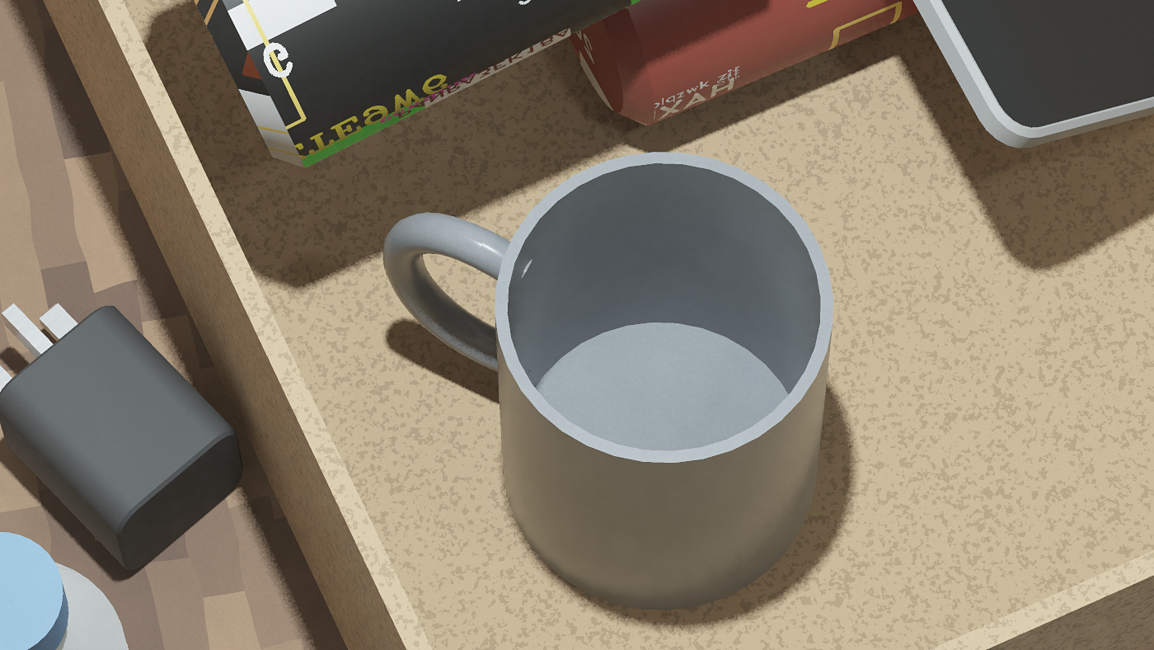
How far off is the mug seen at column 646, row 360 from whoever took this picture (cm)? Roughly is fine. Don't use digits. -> One hundred twenty-eight centimetres
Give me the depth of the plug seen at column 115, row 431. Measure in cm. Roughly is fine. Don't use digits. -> One hundred twenty-four centimetres
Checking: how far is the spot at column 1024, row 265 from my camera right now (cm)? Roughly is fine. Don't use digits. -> One hundred thirty centimetres
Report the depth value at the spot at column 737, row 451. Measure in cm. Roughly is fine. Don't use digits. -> One hundred seventeen centimetres
